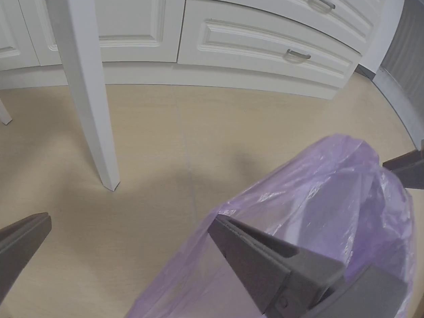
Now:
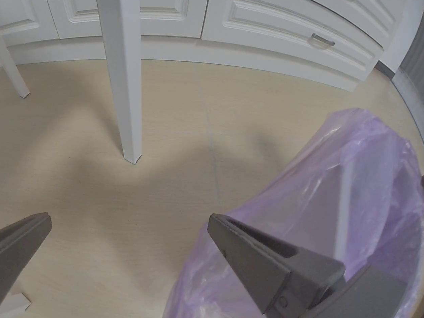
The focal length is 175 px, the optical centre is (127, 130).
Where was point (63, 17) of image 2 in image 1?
[43, 45]
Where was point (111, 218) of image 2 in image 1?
[92, 244]
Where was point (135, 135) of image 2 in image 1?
[110, 166]
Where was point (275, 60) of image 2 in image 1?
[252, 78]
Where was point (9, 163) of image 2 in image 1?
out of view
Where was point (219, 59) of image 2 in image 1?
[196, 80]
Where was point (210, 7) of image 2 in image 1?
[184, 32]
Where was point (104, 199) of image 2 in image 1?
[85, 226]
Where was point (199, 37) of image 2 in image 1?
[174, 61]
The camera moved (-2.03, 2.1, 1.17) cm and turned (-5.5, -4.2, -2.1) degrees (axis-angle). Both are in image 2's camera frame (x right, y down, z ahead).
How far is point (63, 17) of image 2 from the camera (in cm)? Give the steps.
Match in image 1: (43, 45)
Lens distortion: too large to triangulate
Estimated depth ≈ 40.6 cm
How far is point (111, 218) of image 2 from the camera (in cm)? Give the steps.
Match in image 1: (92, 244)
Lens distortion: too large to triangulate
Estimated depth ≈ 27.4 cm
